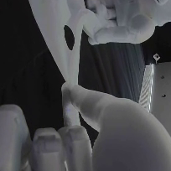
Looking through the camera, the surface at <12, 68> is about 0.4 meters away.
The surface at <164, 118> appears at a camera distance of 1.5 meters.
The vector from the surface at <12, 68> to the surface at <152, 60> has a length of 3.1 meters.
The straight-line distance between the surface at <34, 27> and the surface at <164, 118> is 1.9 meters.
